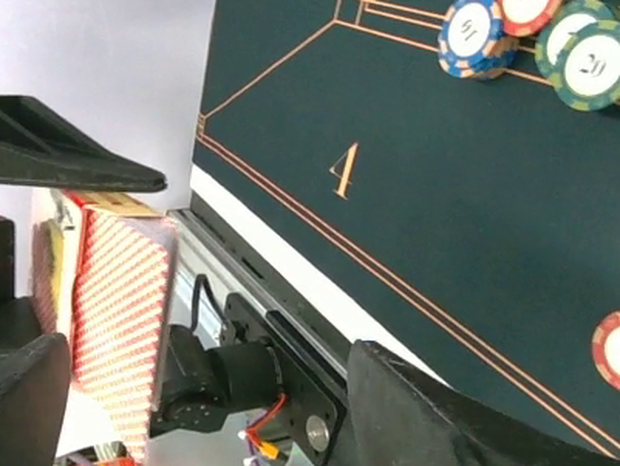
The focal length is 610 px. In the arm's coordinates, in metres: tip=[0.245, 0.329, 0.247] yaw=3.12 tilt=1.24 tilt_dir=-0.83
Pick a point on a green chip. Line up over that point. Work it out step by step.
Green chip: pixel (597, 70)
Spot straight below the gripper: right of the picture
Gap right in the picture ≈ -0.046 m
Gap up in the picture ≈ 0.096 m
Picture right, in the arm's axes = (cos(yaw), sin(yaw)) = (cos(3.12), sin(3.12)) = (-1.000, 0.022)
Picture up, in the arm's axes = (-sin(yaw), cos(yaw)) = (-0.022, -1.000)
Move = gap right × picture right + gap up × picture up = -0.046 × (-1.000, 0.022) + 0.096 × (-0.022, -1.000) = (0.044, -0.097) m
Target = tip + move = (0.245, 0.329) + (0.044, -0.097) = (0.289, 0.232) m
Distance to move = √(0.044² + (-0.097)²) = 0.107 m
Lined up before moving (within 0.02 m)? 0.107 ≥ 0.02, so no
